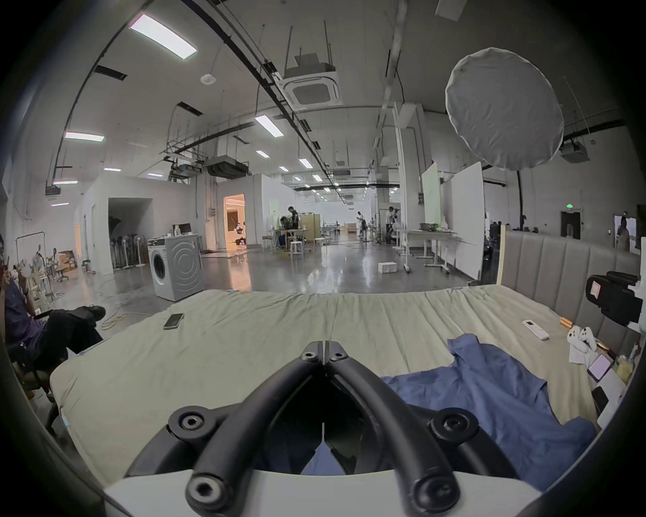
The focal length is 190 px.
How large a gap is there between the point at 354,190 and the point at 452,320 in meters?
7.381

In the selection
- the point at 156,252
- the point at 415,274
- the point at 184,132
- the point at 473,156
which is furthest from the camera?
the point at 473,156

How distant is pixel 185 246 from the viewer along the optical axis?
2.134 metres

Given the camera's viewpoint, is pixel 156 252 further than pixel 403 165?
No

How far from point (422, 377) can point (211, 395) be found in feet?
1.695

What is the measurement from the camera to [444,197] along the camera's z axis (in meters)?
3.451

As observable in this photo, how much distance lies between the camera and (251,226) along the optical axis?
278.42 inches

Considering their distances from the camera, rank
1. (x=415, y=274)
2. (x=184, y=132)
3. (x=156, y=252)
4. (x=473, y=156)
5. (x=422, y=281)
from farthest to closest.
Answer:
(x=473, y=156) > (x=184, y=132) > (x=415, y=274) > (x=422, y=281) > (x=156, y=252)

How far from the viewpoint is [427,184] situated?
151.45 inches

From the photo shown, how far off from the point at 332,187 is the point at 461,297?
7.175 metres

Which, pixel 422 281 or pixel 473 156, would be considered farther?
pixel 473 156

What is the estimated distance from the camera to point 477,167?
6.431 ft

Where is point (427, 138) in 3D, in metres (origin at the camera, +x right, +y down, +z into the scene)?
(3.487, -4.061, 4.974)

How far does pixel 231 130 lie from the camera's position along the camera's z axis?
4.068 metres

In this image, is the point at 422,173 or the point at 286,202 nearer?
the point at 422,173

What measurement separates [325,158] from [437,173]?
5850 mm

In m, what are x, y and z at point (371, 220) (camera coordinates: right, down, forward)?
(1.884, -1.515, 7.182)

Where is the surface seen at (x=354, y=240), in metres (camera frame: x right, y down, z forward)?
(1.159, -0.711, 7.135)

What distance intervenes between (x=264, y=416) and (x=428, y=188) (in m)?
4.871

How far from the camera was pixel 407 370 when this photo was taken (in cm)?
41.9

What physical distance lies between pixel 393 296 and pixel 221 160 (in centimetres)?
694.7

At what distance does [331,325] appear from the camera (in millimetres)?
702

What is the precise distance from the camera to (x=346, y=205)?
23.818 ft
